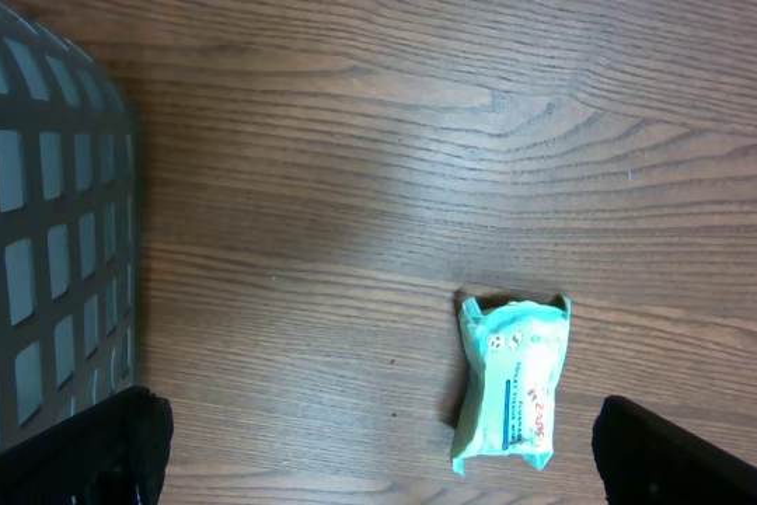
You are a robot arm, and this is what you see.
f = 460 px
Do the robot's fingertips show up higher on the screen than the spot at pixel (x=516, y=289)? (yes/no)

no

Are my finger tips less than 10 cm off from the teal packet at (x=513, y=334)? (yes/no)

no

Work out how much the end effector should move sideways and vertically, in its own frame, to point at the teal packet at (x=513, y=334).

right 8.6 cm, down 9.9 cm

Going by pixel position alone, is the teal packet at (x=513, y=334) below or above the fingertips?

above

